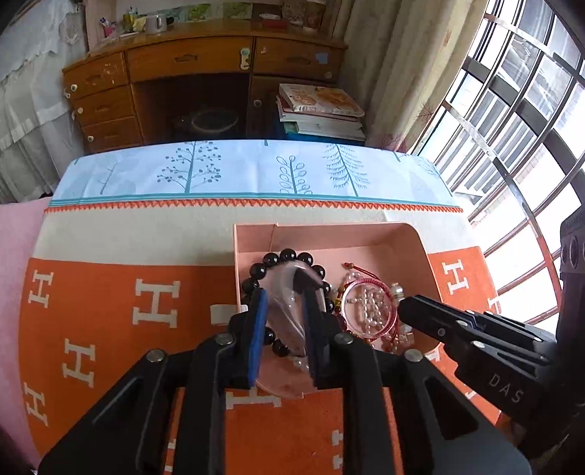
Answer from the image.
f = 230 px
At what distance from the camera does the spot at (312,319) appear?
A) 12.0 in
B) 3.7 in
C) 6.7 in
B) 3.7 in
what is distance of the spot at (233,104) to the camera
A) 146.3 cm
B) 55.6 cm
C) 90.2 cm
C) 90.2 cm
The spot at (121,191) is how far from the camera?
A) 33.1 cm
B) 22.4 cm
B) 22.4 cm
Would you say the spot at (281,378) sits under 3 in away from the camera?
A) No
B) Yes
A) No
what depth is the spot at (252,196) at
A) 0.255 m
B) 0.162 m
A) 0.255 m
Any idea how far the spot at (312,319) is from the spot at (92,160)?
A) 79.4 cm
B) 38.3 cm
B) 38.3 cm
